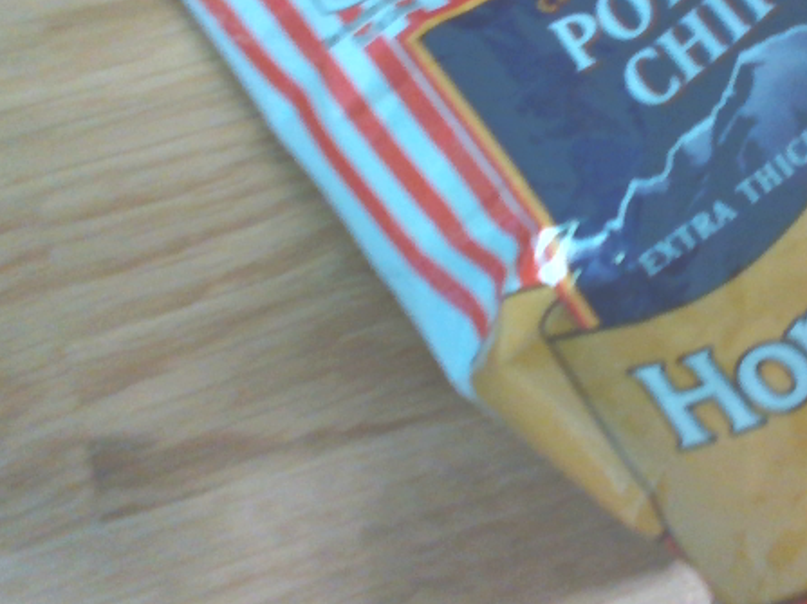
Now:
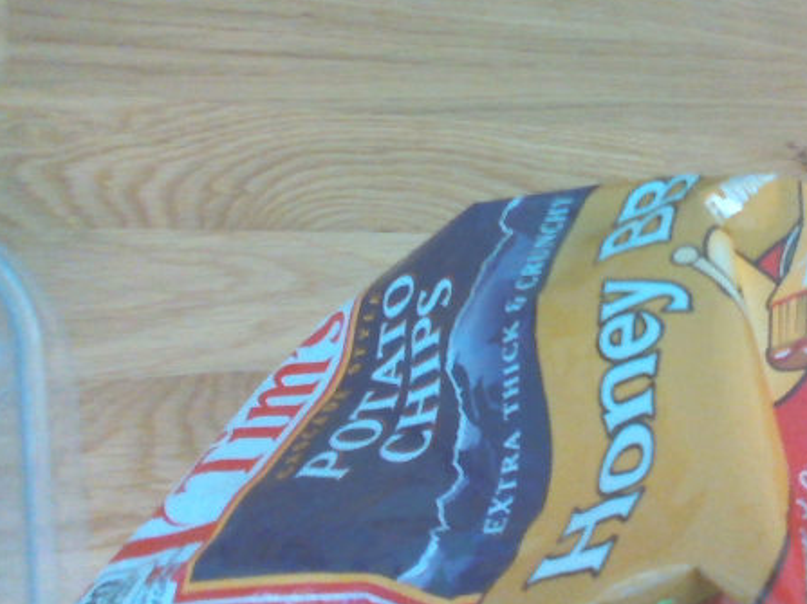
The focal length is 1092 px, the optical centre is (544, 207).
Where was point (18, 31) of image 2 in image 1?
out of view
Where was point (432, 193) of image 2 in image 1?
out of view
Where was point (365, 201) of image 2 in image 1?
out of view
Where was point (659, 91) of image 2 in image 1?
out of view
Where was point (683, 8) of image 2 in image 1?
out of view
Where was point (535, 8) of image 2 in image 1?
out of view
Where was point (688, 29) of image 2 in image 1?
out of view
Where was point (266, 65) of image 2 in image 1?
out of view
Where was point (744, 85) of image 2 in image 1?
out of view
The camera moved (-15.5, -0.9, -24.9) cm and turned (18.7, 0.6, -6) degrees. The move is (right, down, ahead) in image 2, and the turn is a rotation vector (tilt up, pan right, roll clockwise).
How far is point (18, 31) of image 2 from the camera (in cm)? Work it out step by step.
Same point in image 1: out of view, so can't triangulate
Depth ~ 35.9 cm
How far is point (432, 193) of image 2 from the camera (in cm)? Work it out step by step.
Same point in image 1: out of view, so can't triangulate
Depth ~ 39.5 cm
